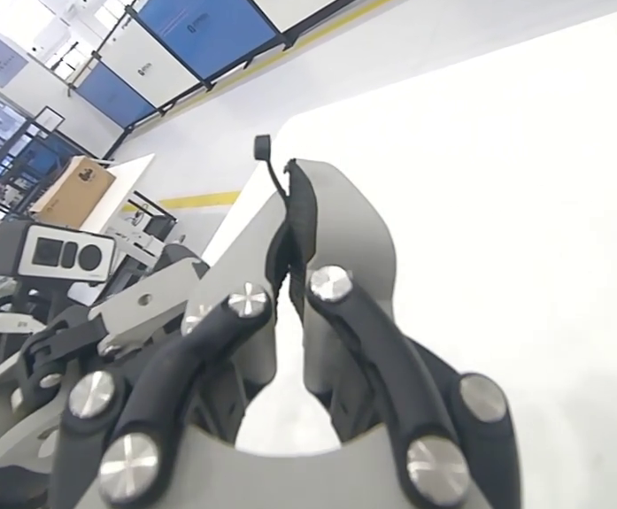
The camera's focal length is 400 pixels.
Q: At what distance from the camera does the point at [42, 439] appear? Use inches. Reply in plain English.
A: Relative to the camera, the point at [42, 439] sits at a depth of 8.0 in.
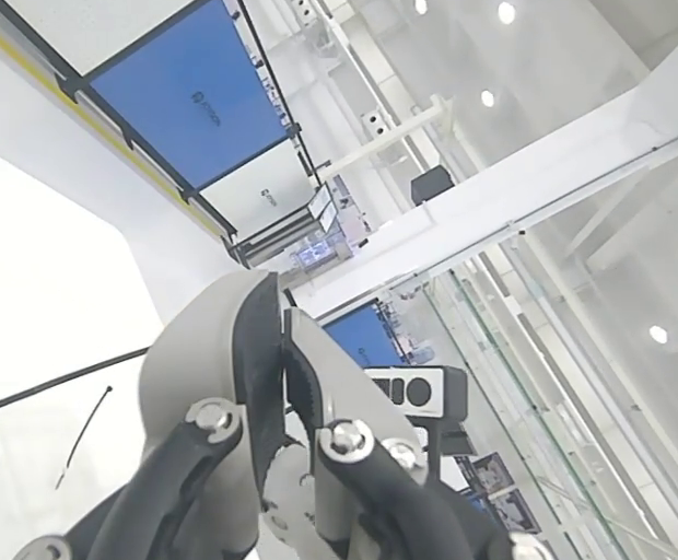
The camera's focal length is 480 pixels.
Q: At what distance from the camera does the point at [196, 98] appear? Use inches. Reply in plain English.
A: Relative to the camera, the point at [196, 98] sits at a depth of 78.6 in.
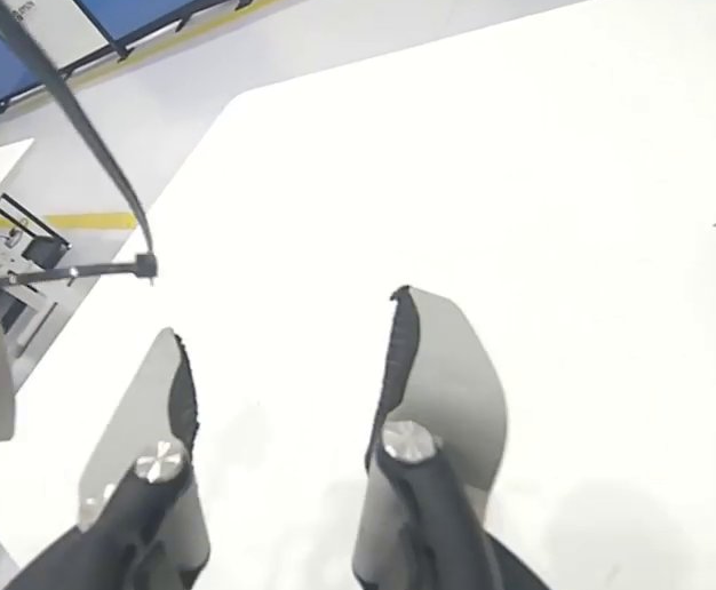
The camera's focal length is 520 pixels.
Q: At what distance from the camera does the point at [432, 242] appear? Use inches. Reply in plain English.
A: Relative to the camera, the point at [432, 242] sits at a depth of 14.4 in.
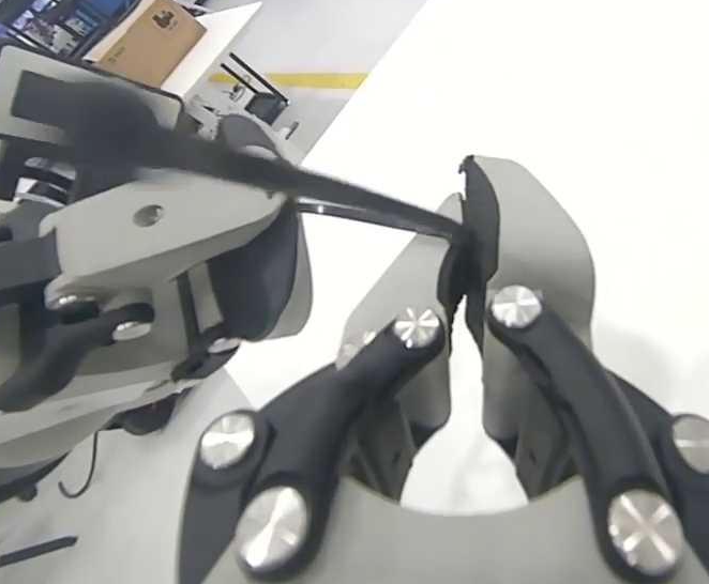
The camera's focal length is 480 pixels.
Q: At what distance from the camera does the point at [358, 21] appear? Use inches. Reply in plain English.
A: Relative to the camera, the point at [358, 21] sits at a depth of 106.6 in.
